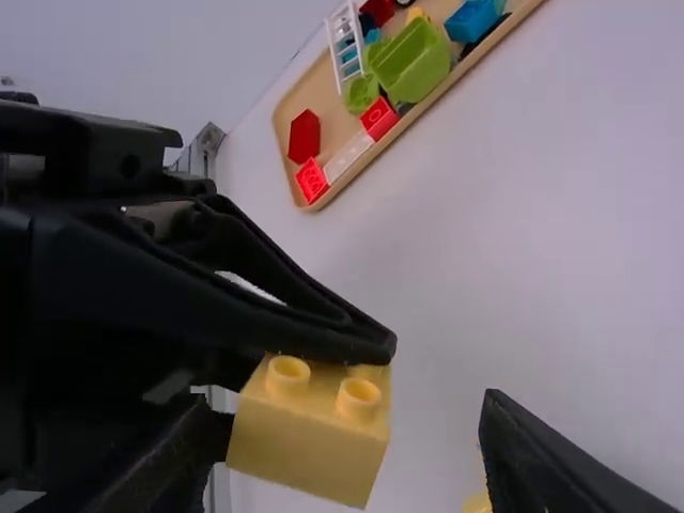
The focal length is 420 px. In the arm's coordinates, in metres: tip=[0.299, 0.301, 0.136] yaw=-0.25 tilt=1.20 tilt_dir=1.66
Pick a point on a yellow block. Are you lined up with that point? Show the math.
Yellow block: at (308, 440)
Where the gripper would land if lowered vertically: (346, 415)
Gap right in the picture ≈ 0.000 m
Gap up in the picture ≈ -0.007 m
Picture right, in the arm's axes = (cos(yaw), sin(yaw)) = (cos(-0.25), sin(-0.25)) = (0.969, -0.247)
Picture up, in the arm's axes = (-sin(yaw), cos(yaw)) = (0.247, 0.969)
Move = gap right × picture right + gap up × picture up = 0.000 × (0.969, -0.247) + (-0.007) × (0.247, 0.969) = (-0.002, -0.007) m
New position = tip + move = (0.299, 0.301) + (-0.002, -0.007) = (0.297, 0.294) m
Length of the move = √((-0.002)² + (-0.007)²) = 0.007 m
Lined up (within 0.02 m)? 0.007 < 0.02, so yes
